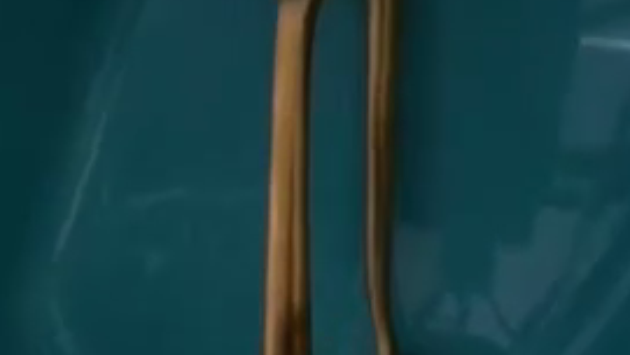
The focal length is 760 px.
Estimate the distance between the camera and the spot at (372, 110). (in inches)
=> ~6.0 inches
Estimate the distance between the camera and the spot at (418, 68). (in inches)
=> ~5.9 inches
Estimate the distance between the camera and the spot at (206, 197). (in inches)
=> ~6.5 inches
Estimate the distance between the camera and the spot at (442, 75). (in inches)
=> ~5.9 inches
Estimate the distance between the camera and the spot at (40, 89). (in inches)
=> ~6.2 inches
